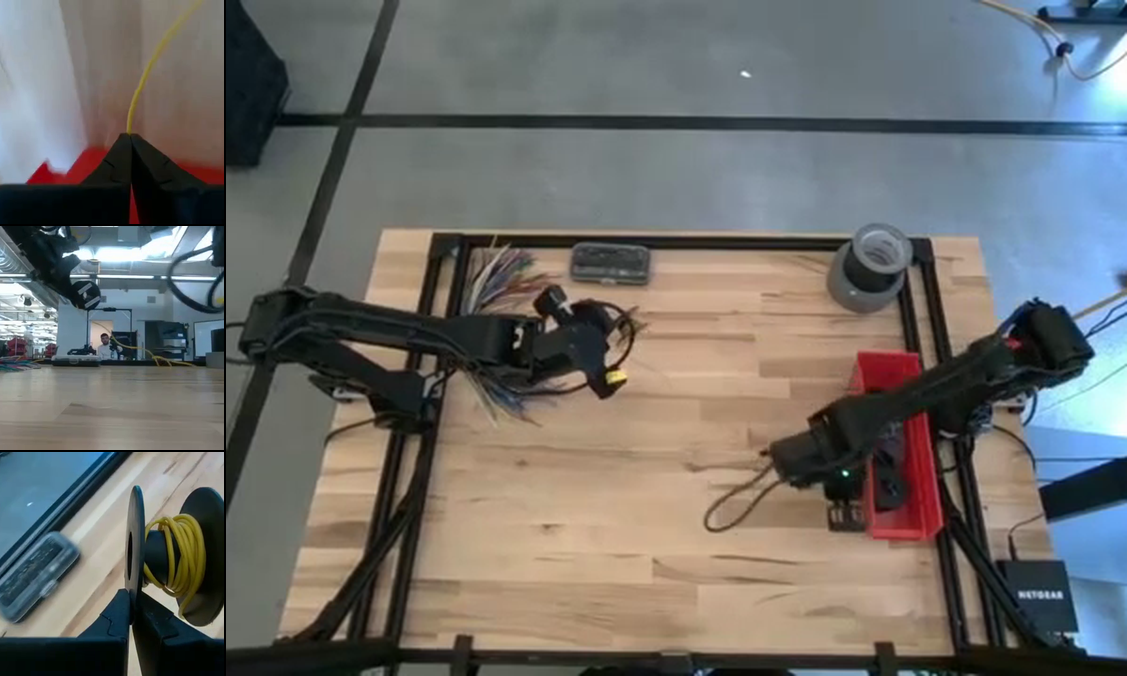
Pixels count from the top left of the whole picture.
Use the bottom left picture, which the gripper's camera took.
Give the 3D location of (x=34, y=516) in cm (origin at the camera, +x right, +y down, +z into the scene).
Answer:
(-67.6, -40.9, 173.6)

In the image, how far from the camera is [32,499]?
6.154 ft

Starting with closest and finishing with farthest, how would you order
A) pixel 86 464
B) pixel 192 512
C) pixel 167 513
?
1. pixel 192 512
2. pixel 167 513
3. pixel 86 464

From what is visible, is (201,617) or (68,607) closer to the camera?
(201,617)

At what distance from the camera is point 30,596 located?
293 millimetres

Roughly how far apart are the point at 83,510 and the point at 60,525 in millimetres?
55

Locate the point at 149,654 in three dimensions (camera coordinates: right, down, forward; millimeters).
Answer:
(13, 31, 69)

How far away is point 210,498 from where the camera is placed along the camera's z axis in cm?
9.9

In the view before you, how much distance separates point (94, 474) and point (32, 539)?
0.608ft

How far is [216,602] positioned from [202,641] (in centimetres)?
5.7

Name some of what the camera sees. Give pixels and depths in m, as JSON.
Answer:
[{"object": "black spool", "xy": [157, 555], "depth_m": 0.100}]

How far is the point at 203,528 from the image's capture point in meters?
0.101

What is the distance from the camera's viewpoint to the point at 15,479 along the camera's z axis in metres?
2.161

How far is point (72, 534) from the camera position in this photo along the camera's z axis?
0.372m

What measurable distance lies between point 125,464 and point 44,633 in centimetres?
37.3

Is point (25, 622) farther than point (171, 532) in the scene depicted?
Yes

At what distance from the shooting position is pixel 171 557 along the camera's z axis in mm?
97

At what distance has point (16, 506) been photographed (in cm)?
188.2
